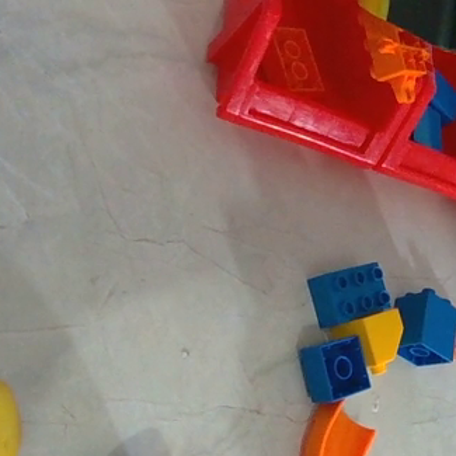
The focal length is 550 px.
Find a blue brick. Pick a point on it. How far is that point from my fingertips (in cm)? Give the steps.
Where the fingertips would meet: pixel (292, 409), depth ≈ 9.3 cm
Blue brick: pixel (428, 314), depth ≈ 36.2 cm
Forward = object depth − fingertip depth = 36.2 − 9.3 = 26.9 cm
Right of the fingertips ≈ 9.2 cm
Down from the fingertips ≈ 4.0 cm
Distance = √(forward² + right² + down²) = √(26.9² + 9.2² + 4.0²) = 28.7 cm
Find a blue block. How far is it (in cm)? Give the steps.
Position in the image: (334, 371)
Edges: (305, 378), (363, 362)
Apparent span = √((363 − 305)² + (378 − 362)²) = 60 px
Physical span ≈ 3.7 cm
Distance = focal length × physical span ÷ apparent span = 550 × 3.7 ÷ 60 = 33.9 cm
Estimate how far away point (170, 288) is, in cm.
29.6
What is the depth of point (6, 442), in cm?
9.0
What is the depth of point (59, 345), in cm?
25.5
